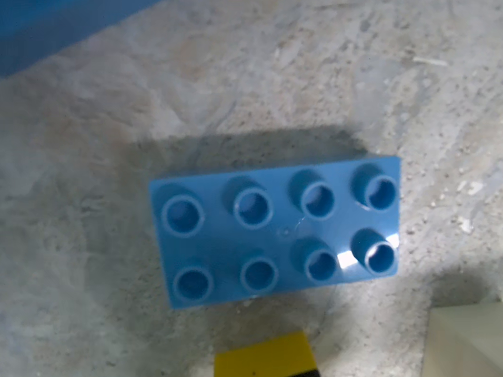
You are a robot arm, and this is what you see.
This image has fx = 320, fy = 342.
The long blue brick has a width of 0.032 meters.
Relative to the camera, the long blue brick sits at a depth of 0.083 meters.
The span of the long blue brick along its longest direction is 0.063 meters.
